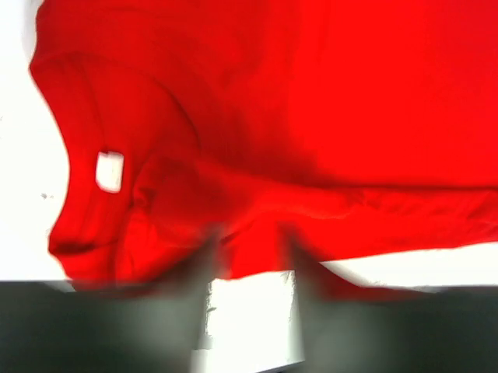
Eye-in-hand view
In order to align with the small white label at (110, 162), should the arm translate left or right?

That's left.

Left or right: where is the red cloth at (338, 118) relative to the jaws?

Right!

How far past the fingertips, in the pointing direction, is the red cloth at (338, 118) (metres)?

Around 0.13 m to go.

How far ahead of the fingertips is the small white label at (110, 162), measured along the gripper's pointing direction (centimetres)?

The small white label at (110, 162): 7 cm.

